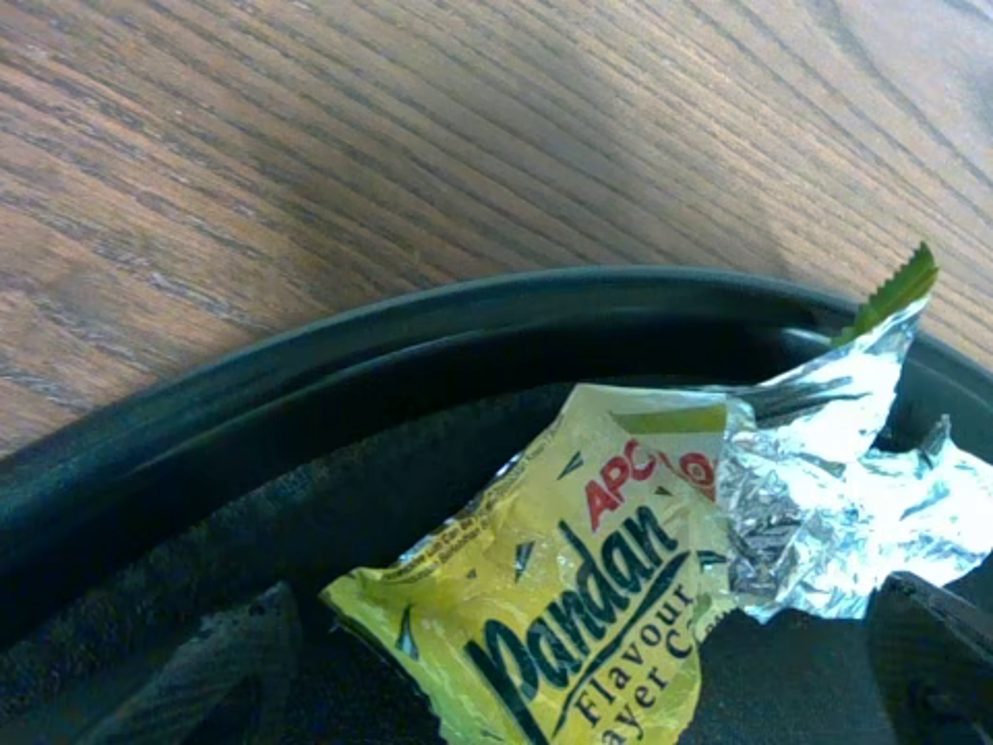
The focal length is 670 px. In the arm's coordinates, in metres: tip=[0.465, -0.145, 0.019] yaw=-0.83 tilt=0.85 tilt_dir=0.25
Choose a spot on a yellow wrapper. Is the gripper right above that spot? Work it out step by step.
Yellow wrapper: pixel (545, 611)
Where the gripper would land: (577, 611)
Error right in the image ≈ -0.006 m
Error up in the image ≈ 0.000 m
Image right, in the arm's axes = (cos(yaw), sin(yaw)) = (cos(-0.83), sin(-0.83)) = (0.675, -0.738)
Image up, in the arm's axes = (-sin(yaw), cos(yaw)) = (0.738, 0.675)
Move = error right × image right + error up × image up = -0.006 × (0.675, -0.738) + 0.000 × (0.738, 0.675) = (-0.004, 0.004) m
Goal = tip + move = (0.465, -0.145) + (-0.004, 0.004) = (0.461, -0.141) m
Distance to move = √((-0.004)² + 0.004²) = 0.006 m
Lined up (within 0.02 m)? 0.006 < 0.02, so yes
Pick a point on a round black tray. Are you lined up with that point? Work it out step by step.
Round black tray: pixel (89, 497)
Where the gripper would land: (577, 611)
Error right in the image ≈ -0.061 m
Error up in the image ≈ 0.014 m
Image right, in the arm's axes = (cos(yaw), sin(yaw)) = (cos(-0.83), sin(-0.83)) = (0.675, -0.738)
Image up, in the arm's axes = (-sin(yaw), cos(yaw)) = (0.738, 0.675)
Move = error right × image right + error up × image up = -0.061 × (0.675, -0.738) + 0.014 × (0.738, 0.675) = (-0.031, 0.054) m
Goal = tip + move = (0.465, -0.145) + (-0.031, 0.054) = (0.434, -0.091) m
Distance to move = √((-0.031)² + 0.054²) = 0.062 m
Lined up (within 0.02 m)? 0.062 ≥ 0.02, so no
